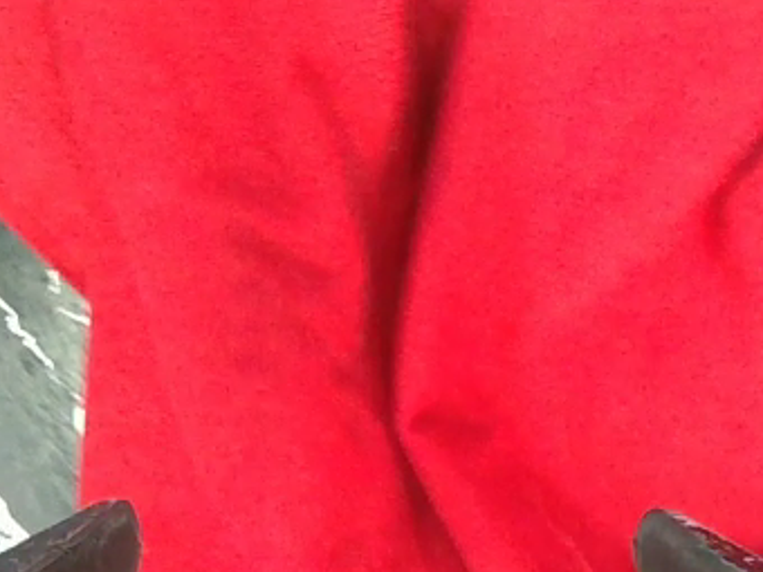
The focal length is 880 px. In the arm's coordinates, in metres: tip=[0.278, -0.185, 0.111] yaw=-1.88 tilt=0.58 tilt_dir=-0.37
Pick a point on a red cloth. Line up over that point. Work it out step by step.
Red cloth: at (423, 348)
Spot straight below the gripper: (377, 418)
Error right in the picture ≈ 0.012 m
Error up in the picture ≈ 0.015 m
Picture right, in the arm's axes = (cos(yaw), sin(yaw)) = (cos(-1.88), sin(-1.88)) = (-0.304, -0.953)
Picture up, in the arm's axes = (-sin(yaw), cos(yaw)) = (0.953, -0.304)
Move = error right · picture right + error up · picture up = 0.012 · (-0.304, -0.953) + 0.015 · (0.953, -0.304) = (0.011, -0.016) m
Target = tip + move = (0.278, -0.185) + (0.011, -0.016) = (0.289, -0.201) m
Distance to move = √(0.011² + (-0.016)²) = 0.019 m
Already lined up (within 0.02 m)? 0.019 < 0.02, so yes
